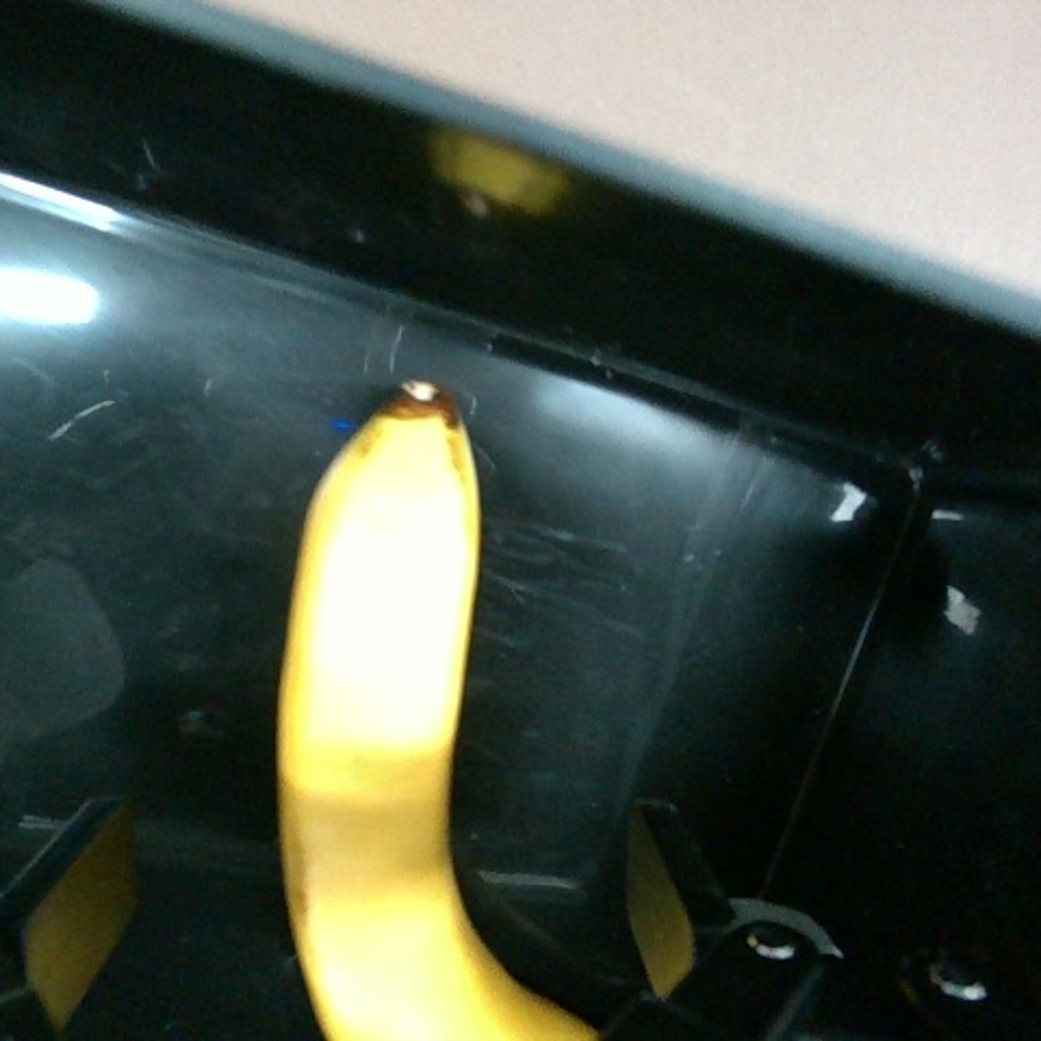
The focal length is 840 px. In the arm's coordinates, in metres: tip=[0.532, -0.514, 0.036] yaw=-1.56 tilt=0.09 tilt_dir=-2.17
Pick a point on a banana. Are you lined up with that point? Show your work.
Banana: pixel (395, 959)
Where the gripper would land: (381, 845)
Gap right in the picture ≈ 0.002 m
Gap up in the picture ≈ -0.025 m
Picture right, in the arm's axes = (cos(yaw), sin(yaw)) = (cos(-1.56), sin(-1.56)) = (0.011, -1.000)
Picture up, in the arm's axes = (-sin(yaw), cos(yaw)) = (1.000, 0.011)
Move = gap right × picture right + gap up × picture up = 0.002 × (0.011, -1.000) + (-0.025) × (1.000, 0.011) = (-0.025, -0.002) m
Goal = tip + move = (0.532, -0.514) + (-0.025, -0.002) = (0.507, -0.516) m
Distance to move = √((-0.025)² + (-0.002)²) = 0.025 m
Lined up (within 0.02 m)? 0.025 ≥ 0.02, so no
